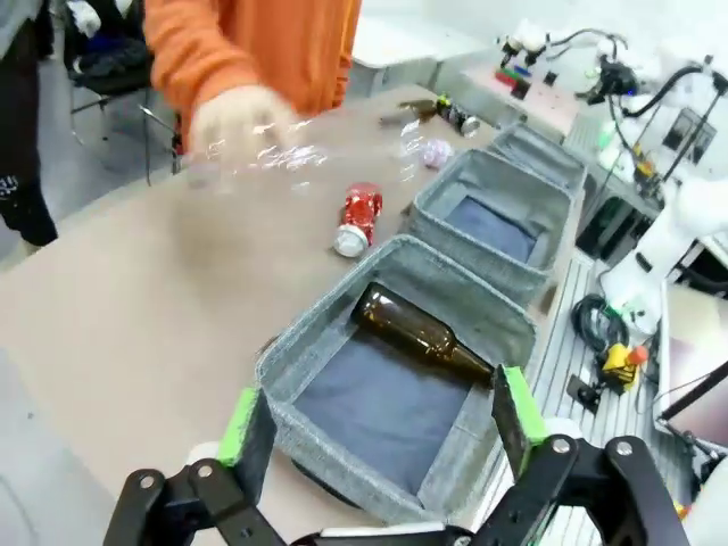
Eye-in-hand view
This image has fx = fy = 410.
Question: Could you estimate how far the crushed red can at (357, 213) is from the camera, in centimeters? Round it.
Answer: 57 centimeters

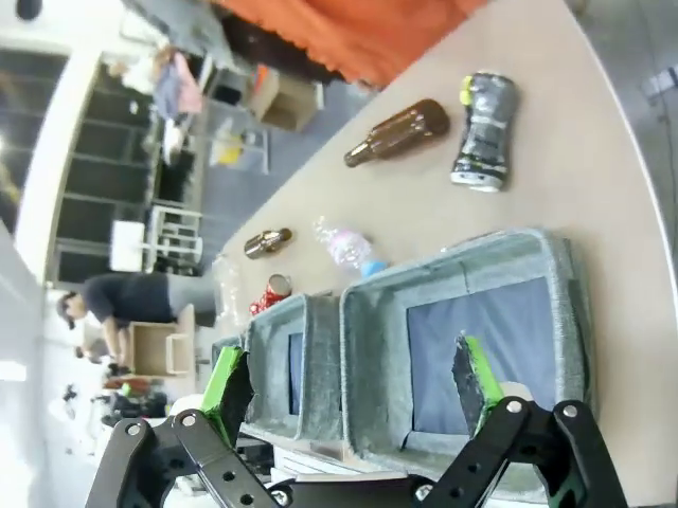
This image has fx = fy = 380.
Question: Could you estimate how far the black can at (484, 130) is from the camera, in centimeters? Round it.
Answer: 38 centimeters

